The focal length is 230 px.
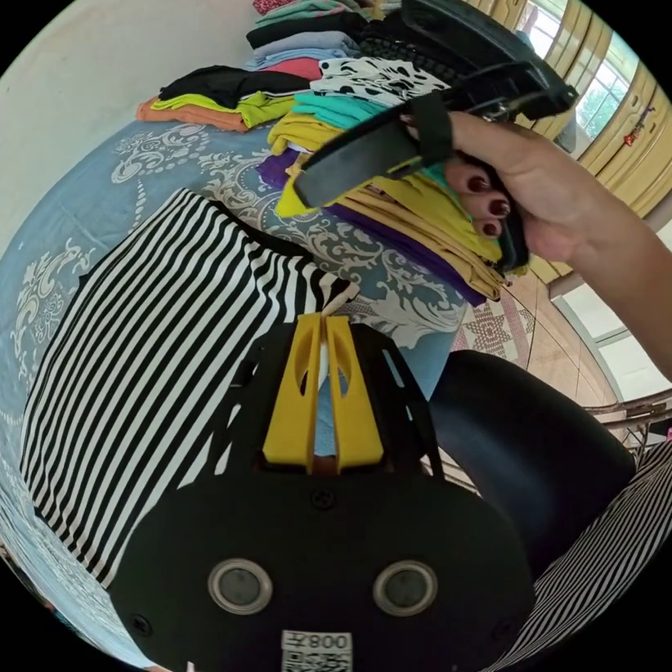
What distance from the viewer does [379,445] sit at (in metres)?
0.067

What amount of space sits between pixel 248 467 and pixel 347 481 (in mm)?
29

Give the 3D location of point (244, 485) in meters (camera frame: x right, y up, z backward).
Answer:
(-0.023, -0.039, -0.049)

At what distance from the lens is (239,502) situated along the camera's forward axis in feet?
0.149

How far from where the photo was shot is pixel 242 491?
0.048 metres

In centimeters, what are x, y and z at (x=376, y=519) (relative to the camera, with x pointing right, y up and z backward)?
(1.0, -4.4, -4.5)

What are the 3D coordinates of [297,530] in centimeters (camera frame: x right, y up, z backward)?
(-0.8, -4.5, -4.2)

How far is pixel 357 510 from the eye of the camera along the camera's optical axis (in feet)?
0.152

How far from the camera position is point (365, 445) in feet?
0.220

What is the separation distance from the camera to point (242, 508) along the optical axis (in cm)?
4.4

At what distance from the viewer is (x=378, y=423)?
7.3 centimetres

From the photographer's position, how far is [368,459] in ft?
0.210

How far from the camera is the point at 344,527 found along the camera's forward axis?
0.141ft
